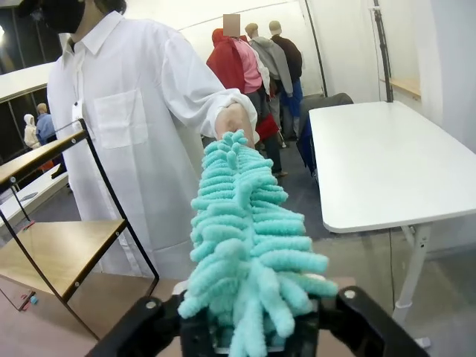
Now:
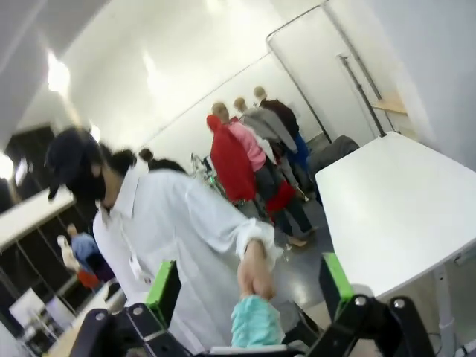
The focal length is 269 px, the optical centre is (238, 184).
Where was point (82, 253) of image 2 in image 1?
[45, 133]
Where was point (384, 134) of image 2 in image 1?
[390, 101]
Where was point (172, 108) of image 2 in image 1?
[181, 17]
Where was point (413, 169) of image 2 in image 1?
[416, 134]
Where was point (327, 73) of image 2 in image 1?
[349, 36]
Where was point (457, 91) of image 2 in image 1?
out of view
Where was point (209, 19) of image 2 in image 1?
out of view
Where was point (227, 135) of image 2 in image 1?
[230, 47]
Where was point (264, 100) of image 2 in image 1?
[277, 35]
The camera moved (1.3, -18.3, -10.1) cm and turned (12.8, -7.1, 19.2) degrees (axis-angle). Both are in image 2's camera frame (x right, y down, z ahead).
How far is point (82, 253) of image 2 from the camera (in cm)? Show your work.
Match in image 1: (45, 133)
Lens distortion: too large to triangulate
Estimated depth: about 418.7 cm
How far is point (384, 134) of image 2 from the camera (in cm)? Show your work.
Match in image 1: (390, 101)
Lens distortion: too large to triangulate
Estimated depth: about 144.2 cm
